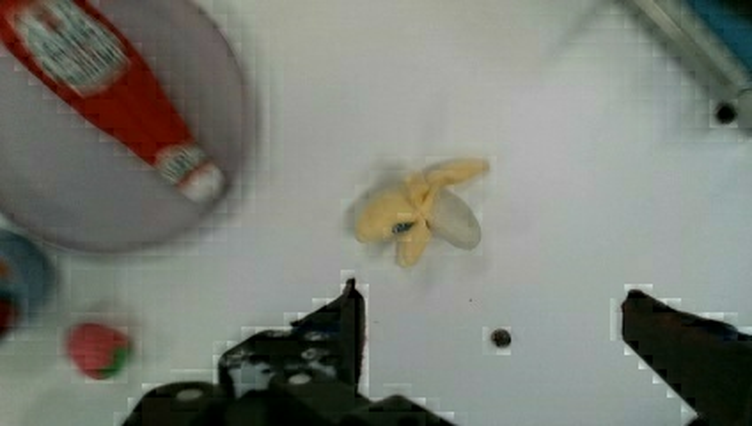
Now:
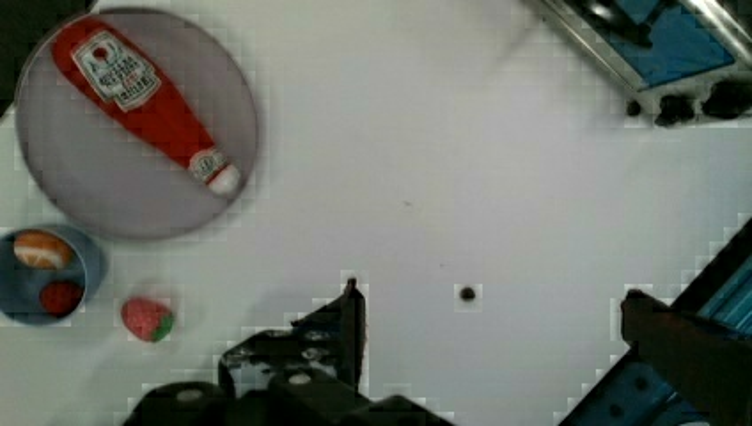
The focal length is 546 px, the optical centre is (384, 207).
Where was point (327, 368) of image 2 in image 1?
on the gripper
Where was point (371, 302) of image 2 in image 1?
hidden
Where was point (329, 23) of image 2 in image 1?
out of view
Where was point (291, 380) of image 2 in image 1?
on the gripper
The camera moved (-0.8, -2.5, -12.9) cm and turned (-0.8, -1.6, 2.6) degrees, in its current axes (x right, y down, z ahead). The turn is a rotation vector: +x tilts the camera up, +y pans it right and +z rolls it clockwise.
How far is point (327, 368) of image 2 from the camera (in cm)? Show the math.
Same point in image 1: it moves with the camera, so can't triangulate
Estimated depth ≈ 10.9 cm
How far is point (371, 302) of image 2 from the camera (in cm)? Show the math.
Same point in image 1: hidden, so can't triangulate
Estimated depth ≈ 61.8 cm
